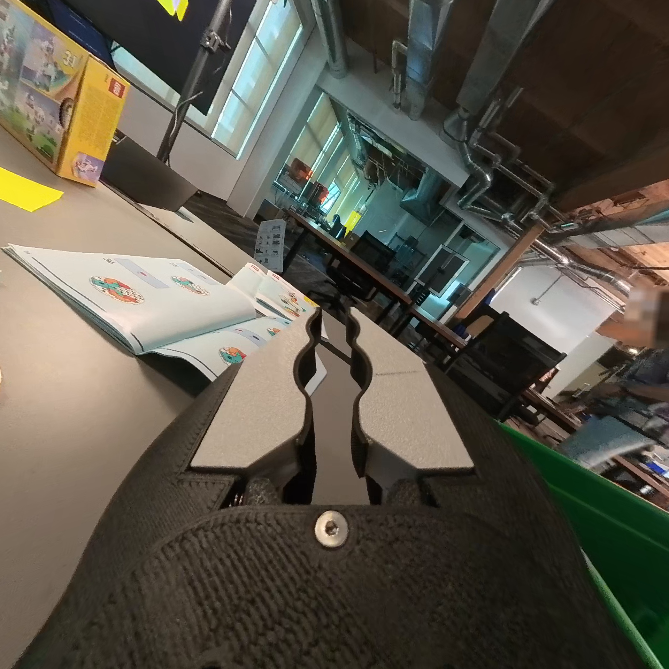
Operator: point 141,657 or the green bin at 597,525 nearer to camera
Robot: point 141,657
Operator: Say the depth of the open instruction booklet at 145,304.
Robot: 23.5 cm
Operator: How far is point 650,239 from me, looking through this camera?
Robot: 298.3 cm
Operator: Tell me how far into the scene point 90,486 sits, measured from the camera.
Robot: 12.2 cm
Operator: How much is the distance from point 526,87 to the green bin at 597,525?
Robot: 441.9 cm
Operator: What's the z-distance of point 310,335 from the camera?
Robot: 11.2 cm
